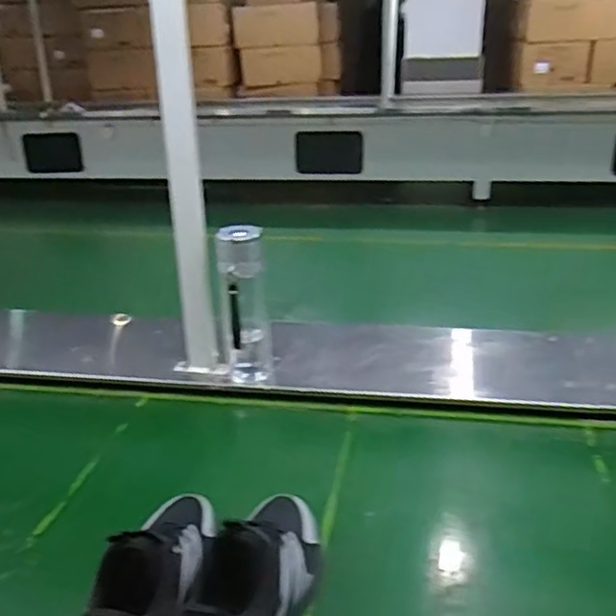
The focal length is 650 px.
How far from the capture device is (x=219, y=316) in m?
1.052

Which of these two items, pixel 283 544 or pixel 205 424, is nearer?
pixel 283 544

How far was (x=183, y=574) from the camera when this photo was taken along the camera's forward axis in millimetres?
617

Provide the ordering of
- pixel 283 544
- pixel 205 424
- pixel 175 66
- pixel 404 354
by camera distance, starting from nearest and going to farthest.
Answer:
pixel 283 544 → pixel 175 66 → pixel 205 424 → pixel 404 354

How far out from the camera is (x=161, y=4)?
867 millimetres

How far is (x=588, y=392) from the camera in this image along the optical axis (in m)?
0.990

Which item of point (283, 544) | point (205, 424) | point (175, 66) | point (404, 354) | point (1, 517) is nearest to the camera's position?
point (283, 544)

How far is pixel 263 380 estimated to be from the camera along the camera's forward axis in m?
1.072

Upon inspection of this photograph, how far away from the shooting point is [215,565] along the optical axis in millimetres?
570

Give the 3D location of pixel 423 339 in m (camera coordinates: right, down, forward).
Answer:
(0.202, 0.054, 1.128)

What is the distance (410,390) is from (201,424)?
0.343m

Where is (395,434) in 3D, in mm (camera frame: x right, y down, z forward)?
(128, 184, 945)

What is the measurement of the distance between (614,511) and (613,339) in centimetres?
44.4

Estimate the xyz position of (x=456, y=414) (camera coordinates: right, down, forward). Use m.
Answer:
(0.227, 0.164, 0.991)

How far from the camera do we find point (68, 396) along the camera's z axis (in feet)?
3.500

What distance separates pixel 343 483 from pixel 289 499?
0.394ft

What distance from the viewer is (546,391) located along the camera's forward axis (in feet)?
3.338

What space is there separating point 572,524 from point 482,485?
12.1cm

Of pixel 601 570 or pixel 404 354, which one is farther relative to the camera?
pixel 404 354

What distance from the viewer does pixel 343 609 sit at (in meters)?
0.659

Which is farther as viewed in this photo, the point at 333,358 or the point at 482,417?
the point at 333,358

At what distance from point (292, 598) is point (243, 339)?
0.476 m

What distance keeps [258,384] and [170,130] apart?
0.423 metres
